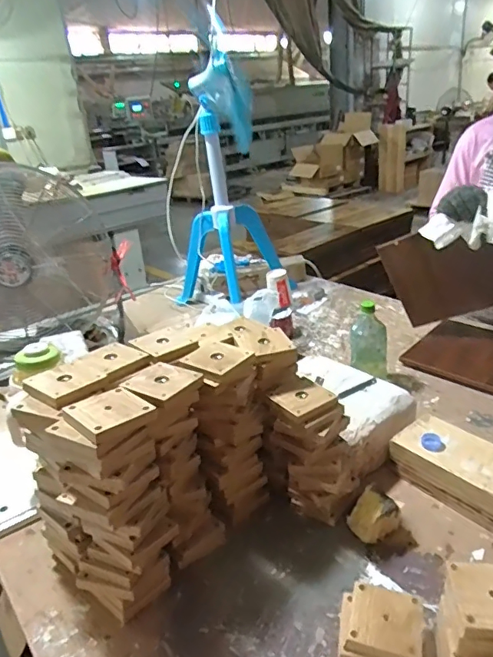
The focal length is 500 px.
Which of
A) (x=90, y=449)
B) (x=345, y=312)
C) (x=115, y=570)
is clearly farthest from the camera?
(x=345, y=312)

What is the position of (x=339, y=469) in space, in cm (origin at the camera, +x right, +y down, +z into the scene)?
(14.4, 22.0, 77.2)

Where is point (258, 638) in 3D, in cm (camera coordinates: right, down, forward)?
(1.5, 39.7, 63.8)

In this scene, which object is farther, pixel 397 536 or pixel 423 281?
pixel 423 281

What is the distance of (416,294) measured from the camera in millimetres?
1216

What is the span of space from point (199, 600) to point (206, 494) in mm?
142

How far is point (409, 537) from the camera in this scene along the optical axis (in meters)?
0.76

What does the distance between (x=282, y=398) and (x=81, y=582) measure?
368 mm

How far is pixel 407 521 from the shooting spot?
0.80 metres

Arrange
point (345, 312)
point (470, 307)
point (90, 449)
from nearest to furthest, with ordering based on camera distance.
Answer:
point (90, 449) < point (470, 307) < point (345, 312)

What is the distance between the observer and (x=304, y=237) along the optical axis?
288.9cm

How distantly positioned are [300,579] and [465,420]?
1.627 feet

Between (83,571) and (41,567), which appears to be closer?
(83,571)

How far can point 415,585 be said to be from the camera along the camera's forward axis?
0.70 m

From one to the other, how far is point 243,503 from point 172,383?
0.908 feet

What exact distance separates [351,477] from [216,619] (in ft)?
0.95

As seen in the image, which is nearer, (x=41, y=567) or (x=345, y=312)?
(x=41, y=567)

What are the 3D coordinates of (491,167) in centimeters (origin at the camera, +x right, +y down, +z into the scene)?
(59.8, -39.1, 119.8)

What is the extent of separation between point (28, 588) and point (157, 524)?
0.22m

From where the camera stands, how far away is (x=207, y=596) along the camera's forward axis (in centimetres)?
69.5

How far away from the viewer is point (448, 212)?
1086mm

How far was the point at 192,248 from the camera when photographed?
1.56 metres

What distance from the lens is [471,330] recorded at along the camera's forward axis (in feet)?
4.15
